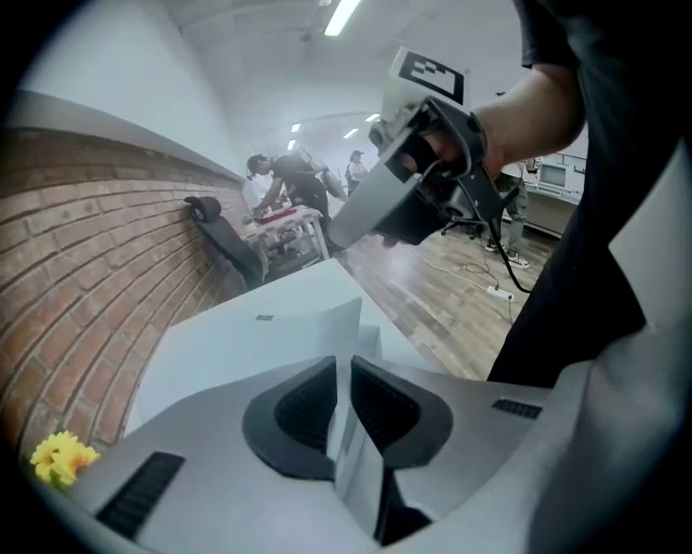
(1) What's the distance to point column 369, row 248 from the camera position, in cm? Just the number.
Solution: 228.8
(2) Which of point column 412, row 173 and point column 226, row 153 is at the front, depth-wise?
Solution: point column 412, row 173
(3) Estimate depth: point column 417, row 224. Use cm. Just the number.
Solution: 15.6
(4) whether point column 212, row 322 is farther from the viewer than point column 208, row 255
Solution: no
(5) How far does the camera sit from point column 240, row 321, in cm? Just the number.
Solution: 31.8
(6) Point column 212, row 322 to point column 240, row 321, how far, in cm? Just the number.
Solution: 10.4
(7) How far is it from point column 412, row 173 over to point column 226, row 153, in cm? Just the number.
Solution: 209.5
